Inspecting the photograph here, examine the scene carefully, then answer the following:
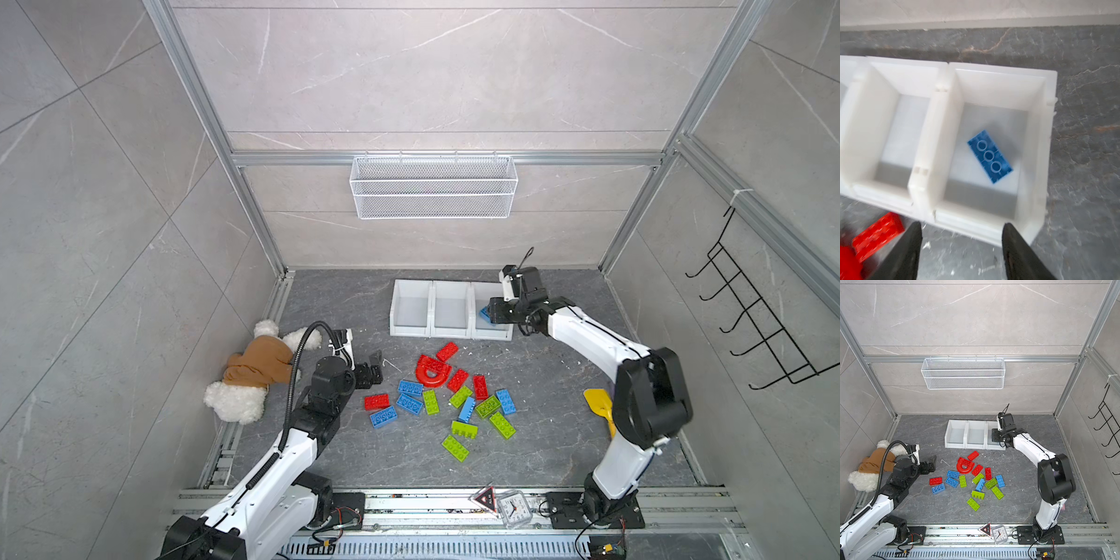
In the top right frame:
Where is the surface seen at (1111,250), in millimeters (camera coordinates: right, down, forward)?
(151, 120, 200)

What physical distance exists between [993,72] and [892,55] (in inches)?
9.51

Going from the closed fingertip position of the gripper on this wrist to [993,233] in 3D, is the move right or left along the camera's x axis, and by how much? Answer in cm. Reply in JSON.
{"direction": "right", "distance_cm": 2.6}

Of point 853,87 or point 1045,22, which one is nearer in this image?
point 853,87

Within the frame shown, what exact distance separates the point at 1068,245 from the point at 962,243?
13.1 cm

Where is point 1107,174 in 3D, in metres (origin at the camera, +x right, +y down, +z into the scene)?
(0.161, 0.041, 0.221)

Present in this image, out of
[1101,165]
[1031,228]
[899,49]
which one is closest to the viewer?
[1031,228]

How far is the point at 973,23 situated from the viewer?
0.312 meters

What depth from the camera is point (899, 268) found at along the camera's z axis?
2.20 inches

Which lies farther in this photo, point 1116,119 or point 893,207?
point 1116,119

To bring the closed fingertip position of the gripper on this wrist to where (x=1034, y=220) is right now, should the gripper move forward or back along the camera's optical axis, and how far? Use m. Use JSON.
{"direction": "forward", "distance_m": 0.049}

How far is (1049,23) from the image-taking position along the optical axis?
296 mm

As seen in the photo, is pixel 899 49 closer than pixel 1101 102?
No

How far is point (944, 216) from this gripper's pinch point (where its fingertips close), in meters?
0.092

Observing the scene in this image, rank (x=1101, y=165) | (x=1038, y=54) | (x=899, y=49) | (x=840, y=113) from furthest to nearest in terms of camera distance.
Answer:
(x=899, y=49)
(x=1038, y=54)
(x=1101, y=165)
(x=840, y=113)

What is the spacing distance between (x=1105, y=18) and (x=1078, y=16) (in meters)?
0.040

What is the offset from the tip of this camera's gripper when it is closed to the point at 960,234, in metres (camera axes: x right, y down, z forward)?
(-0.016, 0.069, 0.117)

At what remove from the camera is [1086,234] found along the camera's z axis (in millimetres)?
206

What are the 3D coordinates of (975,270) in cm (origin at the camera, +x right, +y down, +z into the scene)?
(-0.6, 15.7, 20.1)

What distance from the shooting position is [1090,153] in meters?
0.228

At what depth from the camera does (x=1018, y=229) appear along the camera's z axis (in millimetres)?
172

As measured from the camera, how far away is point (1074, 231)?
20.7cm

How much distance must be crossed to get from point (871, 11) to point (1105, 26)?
44.5cm

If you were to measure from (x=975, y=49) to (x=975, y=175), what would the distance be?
208 mm

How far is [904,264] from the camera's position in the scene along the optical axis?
5.8cm

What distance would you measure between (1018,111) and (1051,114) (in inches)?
3.28

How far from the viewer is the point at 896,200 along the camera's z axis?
18.5 cm
